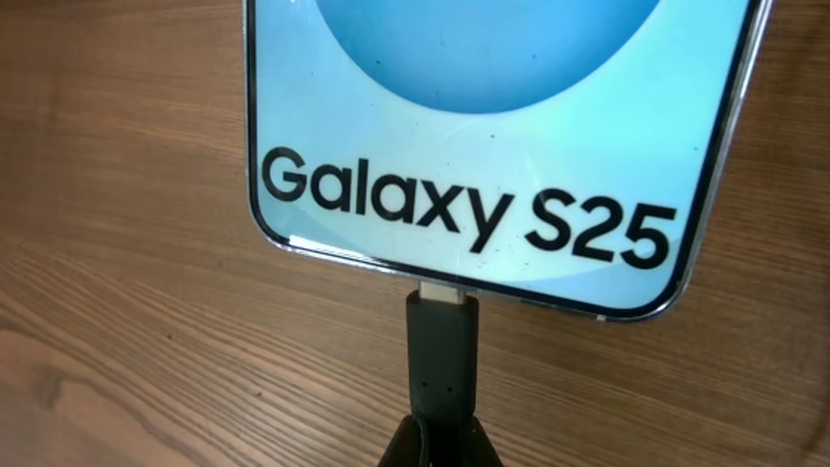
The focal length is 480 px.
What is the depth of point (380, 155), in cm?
7.1
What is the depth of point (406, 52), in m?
0.07
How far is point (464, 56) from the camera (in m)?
0.06
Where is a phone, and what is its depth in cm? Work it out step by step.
Pixel: (492, 132)
Edge pixels: (248, 158), (724, 158)
Size in pixels = 724 - 248 = 476 px
True size: about 6.8 cm
Distance = focal length * true size / size in pixels = 480 * 6.8 / 476 = 6.9 cm
